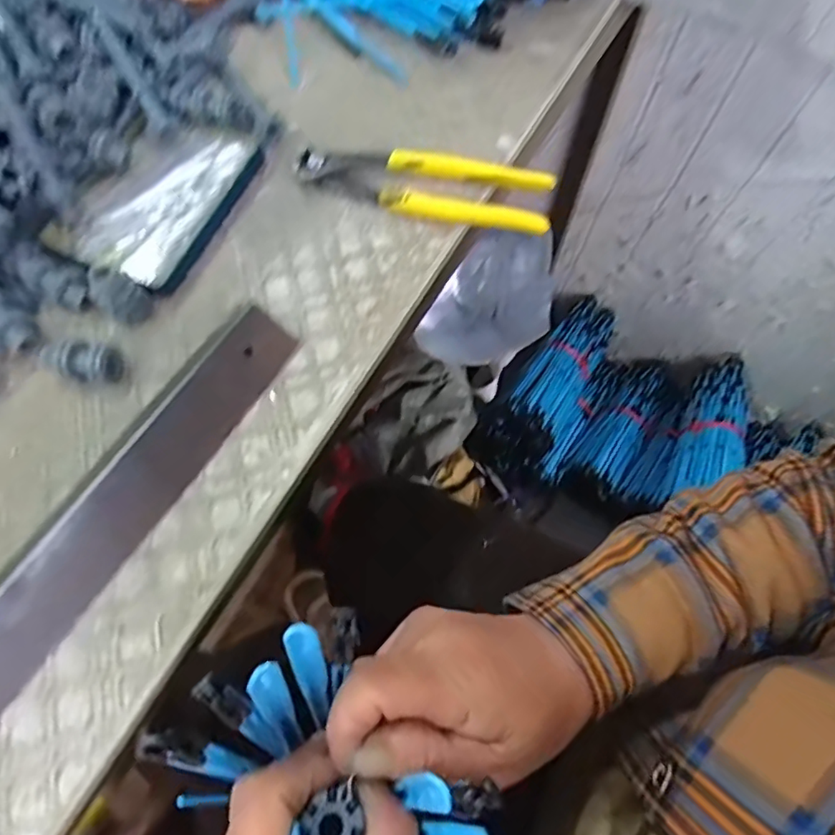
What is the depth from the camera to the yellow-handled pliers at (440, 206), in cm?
35.4
